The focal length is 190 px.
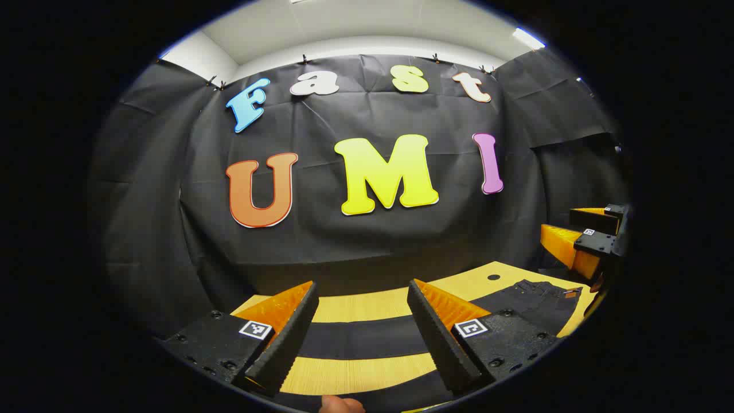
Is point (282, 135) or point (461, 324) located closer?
point (461, 324)

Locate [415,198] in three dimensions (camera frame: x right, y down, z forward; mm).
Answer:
(206, -54, 739)

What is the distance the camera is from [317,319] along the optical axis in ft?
1.696

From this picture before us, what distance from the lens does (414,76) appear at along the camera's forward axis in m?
0.774

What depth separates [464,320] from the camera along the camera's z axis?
7.4 cm

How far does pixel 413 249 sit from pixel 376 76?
3.435ft

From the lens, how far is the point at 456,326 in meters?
0.064

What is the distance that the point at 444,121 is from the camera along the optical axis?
0.768 meters

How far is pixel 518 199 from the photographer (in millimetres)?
789

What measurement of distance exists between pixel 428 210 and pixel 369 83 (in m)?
0.805

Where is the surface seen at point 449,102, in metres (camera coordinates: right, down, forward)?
(0.466, -0.674, 0.776)

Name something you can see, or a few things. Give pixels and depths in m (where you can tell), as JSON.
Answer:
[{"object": "table", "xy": [355, 310], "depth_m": 0.582}, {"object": "jeans", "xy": [533, 307]}]

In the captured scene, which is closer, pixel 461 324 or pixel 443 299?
pixel 461 324

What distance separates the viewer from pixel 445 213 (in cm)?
74.5

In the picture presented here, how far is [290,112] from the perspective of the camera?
2.386 ft

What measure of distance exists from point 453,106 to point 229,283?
157.8cm

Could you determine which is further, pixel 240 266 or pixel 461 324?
pixel 240 266

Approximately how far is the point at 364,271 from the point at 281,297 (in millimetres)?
652
